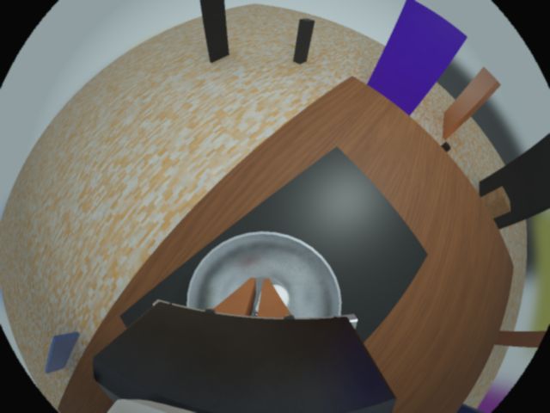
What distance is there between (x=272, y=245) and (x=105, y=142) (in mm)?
1939

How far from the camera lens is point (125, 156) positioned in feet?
3.642

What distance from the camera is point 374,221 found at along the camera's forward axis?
1.034 feet

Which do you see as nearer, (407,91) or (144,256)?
(144,256)

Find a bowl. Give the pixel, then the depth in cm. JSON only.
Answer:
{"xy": [272, 263], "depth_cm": 27.2}

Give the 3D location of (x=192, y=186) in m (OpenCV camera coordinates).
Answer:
(-0.504, -0.124, 1.061)

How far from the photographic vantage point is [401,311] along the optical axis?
0.856 ft

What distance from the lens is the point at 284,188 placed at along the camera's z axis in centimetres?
32.5

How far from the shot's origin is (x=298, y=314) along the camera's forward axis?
0.251 metres

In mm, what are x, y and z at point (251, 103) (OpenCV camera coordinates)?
(-188, -816, 1314)

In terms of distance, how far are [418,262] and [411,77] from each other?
159.7 centimetres

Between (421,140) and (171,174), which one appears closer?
(421,140)

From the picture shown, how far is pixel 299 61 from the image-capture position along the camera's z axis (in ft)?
5.078

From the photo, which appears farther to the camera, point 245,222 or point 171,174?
point 171,174

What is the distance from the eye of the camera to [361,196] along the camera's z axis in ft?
1.081

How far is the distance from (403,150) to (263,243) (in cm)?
41.8

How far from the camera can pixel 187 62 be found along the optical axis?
61.29 inches

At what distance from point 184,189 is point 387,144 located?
1071 millimetres
